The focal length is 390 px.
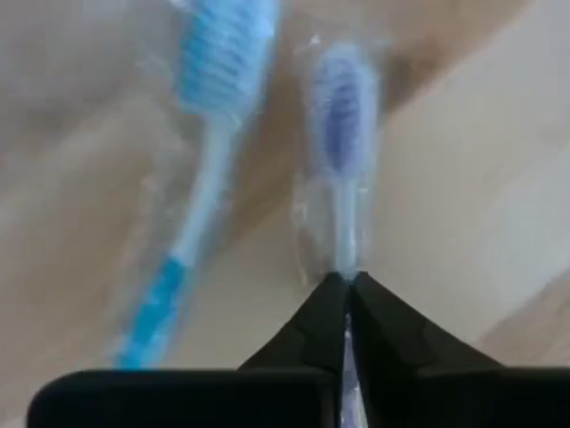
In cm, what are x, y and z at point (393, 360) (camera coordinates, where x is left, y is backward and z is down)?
(-1.8, -6.4, 2.5)

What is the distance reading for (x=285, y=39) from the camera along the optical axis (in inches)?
3.43

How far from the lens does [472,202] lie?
11.1 cm

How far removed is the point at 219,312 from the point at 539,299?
0.363 feet

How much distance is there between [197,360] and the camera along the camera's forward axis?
0.362 ft

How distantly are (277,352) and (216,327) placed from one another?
4.9cm

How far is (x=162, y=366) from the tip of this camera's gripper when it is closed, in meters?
0.057

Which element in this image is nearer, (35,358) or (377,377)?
(377,377)

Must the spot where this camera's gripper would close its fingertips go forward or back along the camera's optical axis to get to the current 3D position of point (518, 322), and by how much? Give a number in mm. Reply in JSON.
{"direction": "forward", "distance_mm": 22}

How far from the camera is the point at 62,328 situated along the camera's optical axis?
0.327ft

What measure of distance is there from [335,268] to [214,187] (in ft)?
0.133

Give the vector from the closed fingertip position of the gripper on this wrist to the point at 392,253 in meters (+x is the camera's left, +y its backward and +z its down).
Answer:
(-0.013, -0.003, -0.008)

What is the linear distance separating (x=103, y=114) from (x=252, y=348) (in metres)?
0.073

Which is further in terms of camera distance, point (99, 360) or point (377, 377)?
point (99, 360)

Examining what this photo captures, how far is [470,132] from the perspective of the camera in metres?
0.103

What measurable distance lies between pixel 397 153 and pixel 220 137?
0.046 metres

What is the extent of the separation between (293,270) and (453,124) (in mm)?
59

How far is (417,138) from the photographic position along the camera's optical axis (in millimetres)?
101

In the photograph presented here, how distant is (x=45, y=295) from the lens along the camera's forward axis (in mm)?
96

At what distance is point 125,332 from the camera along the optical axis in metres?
0.103

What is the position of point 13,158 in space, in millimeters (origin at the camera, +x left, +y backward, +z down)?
(57, -85, -12)

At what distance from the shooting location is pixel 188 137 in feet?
0.296

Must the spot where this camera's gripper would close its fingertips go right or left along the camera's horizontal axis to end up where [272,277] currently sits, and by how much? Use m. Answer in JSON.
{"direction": "left", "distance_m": 0.022}

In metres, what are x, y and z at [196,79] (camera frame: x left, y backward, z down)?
(0.019, -0.086, -0.029)

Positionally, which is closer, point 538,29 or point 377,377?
point 377,377
